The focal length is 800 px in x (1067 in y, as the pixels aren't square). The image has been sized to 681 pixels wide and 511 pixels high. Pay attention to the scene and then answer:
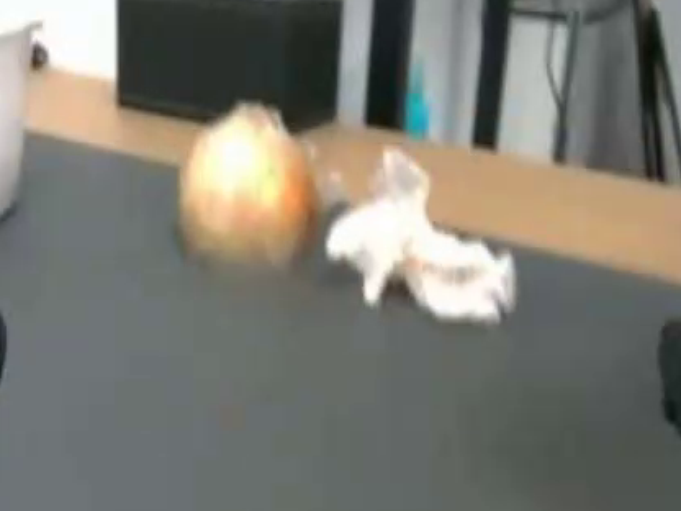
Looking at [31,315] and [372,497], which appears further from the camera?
[31,315]

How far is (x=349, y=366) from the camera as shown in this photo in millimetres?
375

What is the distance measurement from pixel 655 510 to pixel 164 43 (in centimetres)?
66.0

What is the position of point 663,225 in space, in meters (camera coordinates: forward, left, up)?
(0.623, -0.241, 0.016)

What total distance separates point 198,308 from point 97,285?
0.060m

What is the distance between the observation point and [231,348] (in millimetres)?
381

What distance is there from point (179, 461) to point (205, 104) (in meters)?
0.567

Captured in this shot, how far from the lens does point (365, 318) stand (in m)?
0.424

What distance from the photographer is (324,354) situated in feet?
1.255

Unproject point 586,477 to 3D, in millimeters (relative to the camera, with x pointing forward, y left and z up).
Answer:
(315, -95, -65)

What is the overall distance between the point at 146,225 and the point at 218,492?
261 mm

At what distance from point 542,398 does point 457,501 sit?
0.294 feet

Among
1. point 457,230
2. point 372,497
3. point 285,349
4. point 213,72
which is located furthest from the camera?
point 213,72

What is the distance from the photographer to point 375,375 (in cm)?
37.1

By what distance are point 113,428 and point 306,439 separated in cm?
7.8

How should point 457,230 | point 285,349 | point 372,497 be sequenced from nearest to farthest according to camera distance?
point 372,497, point 285,349, point 457,230

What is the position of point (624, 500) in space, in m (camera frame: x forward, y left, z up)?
(0.304, -0.106, -0.069)

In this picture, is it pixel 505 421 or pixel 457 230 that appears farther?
pixel 457 230

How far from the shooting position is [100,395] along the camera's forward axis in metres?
0.334

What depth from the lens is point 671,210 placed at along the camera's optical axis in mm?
662

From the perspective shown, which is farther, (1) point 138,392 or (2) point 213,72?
(2) point 213,72

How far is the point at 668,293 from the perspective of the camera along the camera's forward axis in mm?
492

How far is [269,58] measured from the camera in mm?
792
